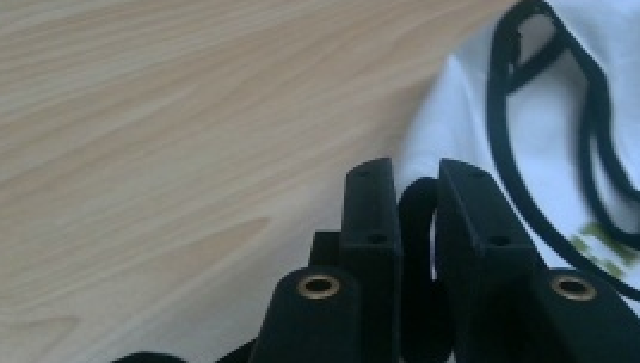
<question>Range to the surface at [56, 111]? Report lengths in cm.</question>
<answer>23.0</answer>
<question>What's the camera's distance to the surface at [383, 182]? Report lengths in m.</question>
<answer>0.097</answer>
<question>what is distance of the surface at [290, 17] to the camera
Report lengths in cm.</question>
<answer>29.8</answer>
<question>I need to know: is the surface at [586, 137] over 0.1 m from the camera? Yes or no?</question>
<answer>Yes.</answer>
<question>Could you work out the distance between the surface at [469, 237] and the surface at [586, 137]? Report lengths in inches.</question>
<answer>7.5</answer>
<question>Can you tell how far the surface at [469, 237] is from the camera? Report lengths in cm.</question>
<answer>7.8</answer>
